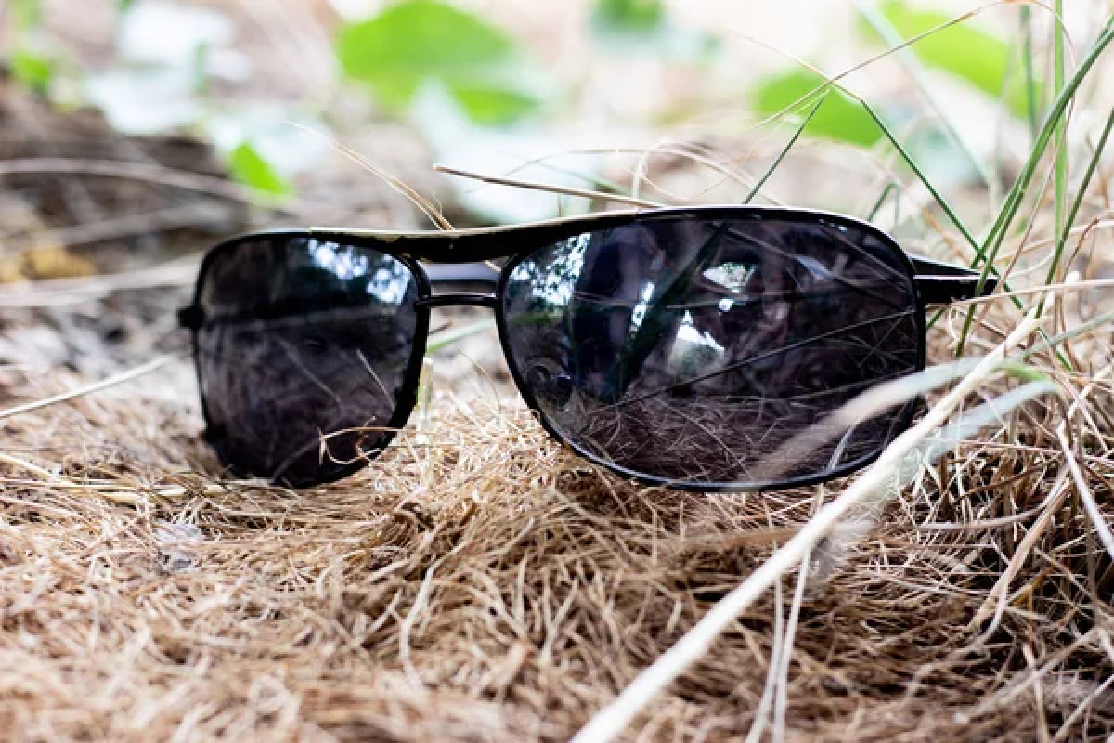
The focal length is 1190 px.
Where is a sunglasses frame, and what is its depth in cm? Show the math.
Position in the image: (541, 234)
Edges: (179, 312), (992, 290)
Size in the image = √((992 − 179)² + (312 − 290)²) = 813 px
Real size ≈ 12.8 cm
Distance from the camera = focal length × real size / size in the image = 1190 × 12.8 / 813 = 18.7 cm
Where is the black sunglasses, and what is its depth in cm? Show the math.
Position in the image: (576, 340)
Edges: (197, 346), (994, 285)
Size in the image = √((994 − 197)² + (346 − 285)²) = 799 px
Real size ≈ 12.2 cm
Distance from the camera = focal length × real size / size in the image = 1190 × 12.2 / 799 = 18.2 cm
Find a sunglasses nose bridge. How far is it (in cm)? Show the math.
Position in the image: (459, 299)
Edges: (416, 303), (498, 299)
Size in the image = √((498 − 416)² + (303 − 299)²) = 82 px
Real size ≈ 1.3 cm
Distance from the camera = focal length × real size / size in the image = 1190 × 1.3 / 82 = 18.9 cm
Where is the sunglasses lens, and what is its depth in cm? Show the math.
Position in the image: (715, 344)
Edges: (507, 344), (919, 348)
Size in the image = √((919 − 507)² + (348 − 344)²) = 412 px
Real size ≈ 6.2 cm
Distance from the camera = focal length × real size / size in the image = 1190 × 6.2 / 412 = 17.9 cm
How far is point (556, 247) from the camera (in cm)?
18.5
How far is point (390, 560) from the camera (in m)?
0.17
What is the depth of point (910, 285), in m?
0.18
